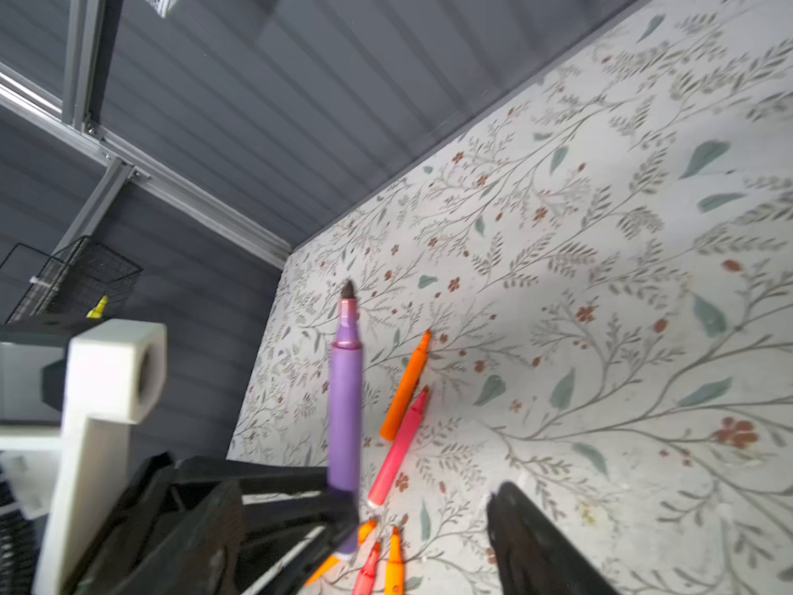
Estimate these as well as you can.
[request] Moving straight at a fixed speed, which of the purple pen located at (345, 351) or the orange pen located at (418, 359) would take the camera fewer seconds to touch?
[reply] the purple pen
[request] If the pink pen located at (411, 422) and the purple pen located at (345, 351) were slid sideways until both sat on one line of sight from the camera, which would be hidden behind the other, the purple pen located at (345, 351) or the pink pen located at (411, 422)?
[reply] the pink pen
